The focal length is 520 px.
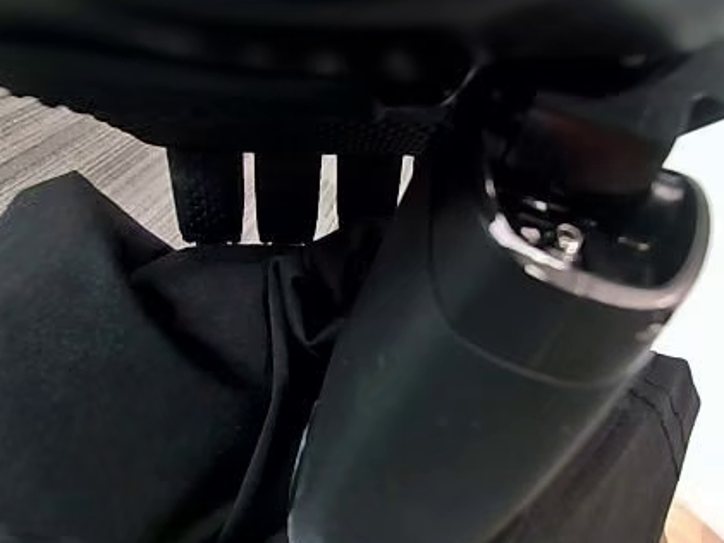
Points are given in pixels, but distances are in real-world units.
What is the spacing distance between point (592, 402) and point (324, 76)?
0.056m

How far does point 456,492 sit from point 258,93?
0.215 ft

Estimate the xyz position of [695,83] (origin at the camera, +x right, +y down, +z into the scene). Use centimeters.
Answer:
(4.1, -2.3, 6.5)

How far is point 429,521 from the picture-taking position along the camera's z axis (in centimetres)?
8.7

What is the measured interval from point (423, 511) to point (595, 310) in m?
0.045

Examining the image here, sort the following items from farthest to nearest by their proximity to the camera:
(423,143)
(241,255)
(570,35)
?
(241,255) → (423,143) → (570,35)

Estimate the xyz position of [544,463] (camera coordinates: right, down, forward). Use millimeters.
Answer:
(27, 28, 79)

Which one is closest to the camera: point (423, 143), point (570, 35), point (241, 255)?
point (570, 35)

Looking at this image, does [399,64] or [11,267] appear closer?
[399,64]

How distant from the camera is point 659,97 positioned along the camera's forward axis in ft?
0.210

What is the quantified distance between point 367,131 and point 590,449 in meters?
0.104

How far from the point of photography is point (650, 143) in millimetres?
66

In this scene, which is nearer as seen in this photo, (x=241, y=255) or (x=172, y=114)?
(x=172, y=114)

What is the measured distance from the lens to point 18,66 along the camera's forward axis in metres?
0.058

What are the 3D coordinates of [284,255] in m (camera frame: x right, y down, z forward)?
(-0.017, -0.004, 0.115)

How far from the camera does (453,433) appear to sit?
0.075 metres

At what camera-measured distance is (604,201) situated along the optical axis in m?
0.070

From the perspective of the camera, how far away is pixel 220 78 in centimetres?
6.0

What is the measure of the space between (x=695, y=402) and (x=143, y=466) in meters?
0.210

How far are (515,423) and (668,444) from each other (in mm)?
143

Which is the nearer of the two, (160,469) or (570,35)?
(570,35)

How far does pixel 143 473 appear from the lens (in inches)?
3.96

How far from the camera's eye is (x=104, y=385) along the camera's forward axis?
0.102 meters
